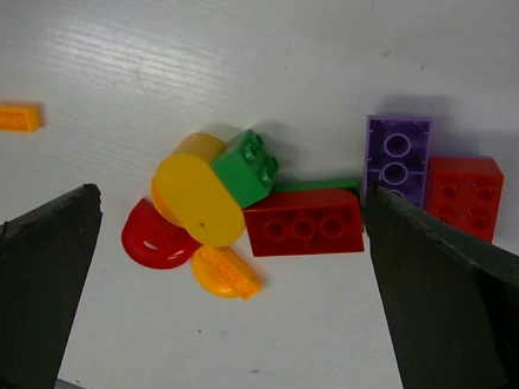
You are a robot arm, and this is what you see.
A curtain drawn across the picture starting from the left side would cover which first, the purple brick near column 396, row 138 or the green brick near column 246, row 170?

the green brick

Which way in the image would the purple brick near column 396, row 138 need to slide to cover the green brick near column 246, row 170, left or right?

left

